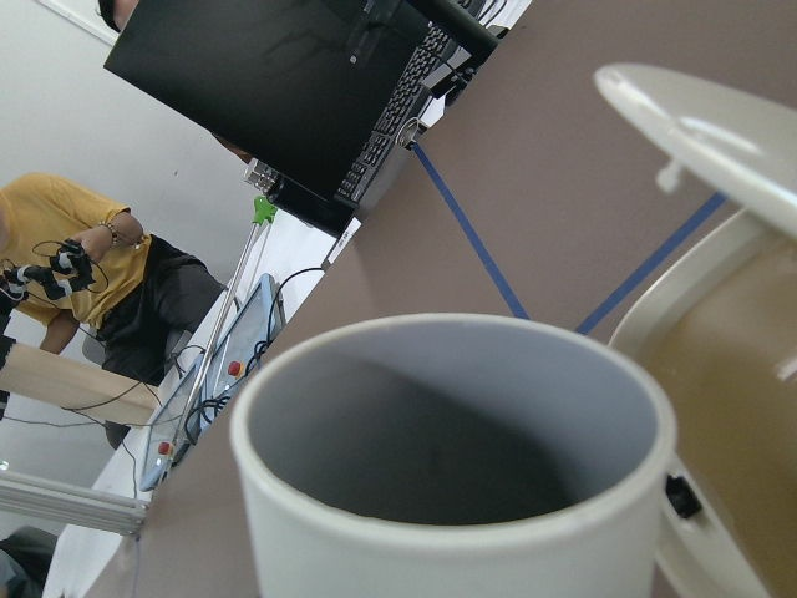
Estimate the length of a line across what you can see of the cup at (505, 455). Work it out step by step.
Real size ≈ 8.0 cm
Edge pixels: (235, 455), (671, 455)
Size in the image = 671 - 235 = 436 px
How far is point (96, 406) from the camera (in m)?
1.63
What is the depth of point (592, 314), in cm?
40.2
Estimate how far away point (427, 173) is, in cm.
68.1
